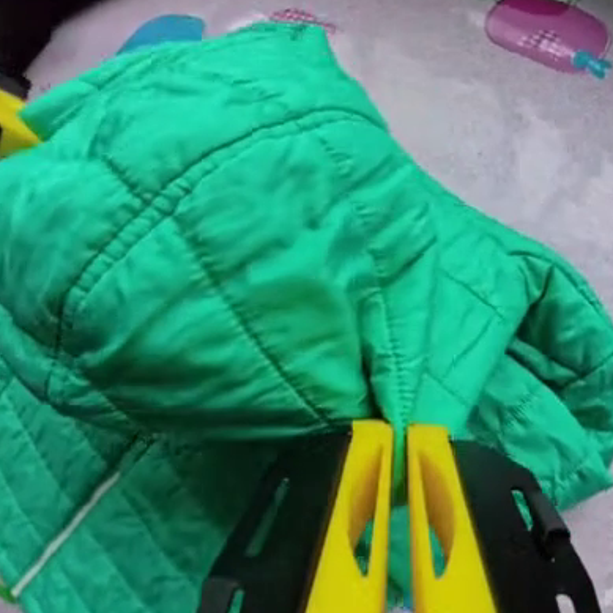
### What's the depth of the point at (x=498, y=432) in this frame in metres?
0.220 metres.

### what depth is the pink patterned mat seen at (x=593, y=122) at
I need it in metres.
0.306 metres.

### Nearer to camera: the point at (x=590, y=232), or the point at (x=415, y=145)?
The point at (x=590, y=232).

